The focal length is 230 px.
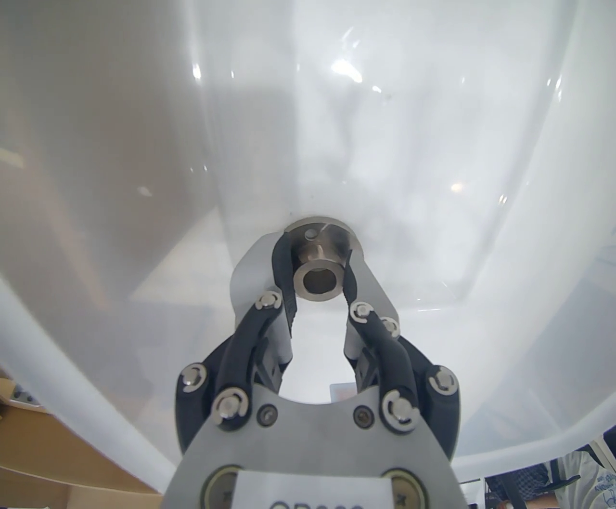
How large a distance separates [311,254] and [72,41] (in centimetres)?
14.0

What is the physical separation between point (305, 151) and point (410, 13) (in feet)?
0.218

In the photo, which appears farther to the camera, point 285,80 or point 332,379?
point 332,379

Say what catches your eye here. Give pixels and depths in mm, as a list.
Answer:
- metal flanged bushing (316, 281): 134 mm

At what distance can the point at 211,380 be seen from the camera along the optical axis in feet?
0.242

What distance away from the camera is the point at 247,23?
0.083 m

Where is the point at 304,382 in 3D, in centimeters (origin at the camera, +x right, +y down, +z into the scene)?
(0.1, 11.7, 21.0)

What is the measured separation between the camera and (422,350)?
0.644 feet

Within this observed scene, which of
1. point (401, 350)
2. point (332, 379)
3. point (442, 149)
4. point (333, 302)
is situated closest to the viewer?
point (401, 350)

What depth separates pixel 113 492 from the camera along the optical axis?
198 mm

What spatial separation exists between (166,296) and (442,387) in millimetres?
156

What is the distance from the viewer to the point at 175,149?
0.355 feet

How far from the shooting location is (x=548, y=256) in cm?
15.0

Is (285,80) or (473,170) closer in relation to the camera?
(285,80)

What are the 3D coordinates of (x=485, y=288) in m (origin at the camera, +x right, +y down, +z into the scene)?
(0.134, 0.024, 0.164)

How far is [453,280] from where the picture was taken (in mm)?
159

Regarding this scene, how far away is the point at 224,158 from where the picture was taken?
110mm

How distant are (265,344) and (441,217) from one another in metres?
0.119
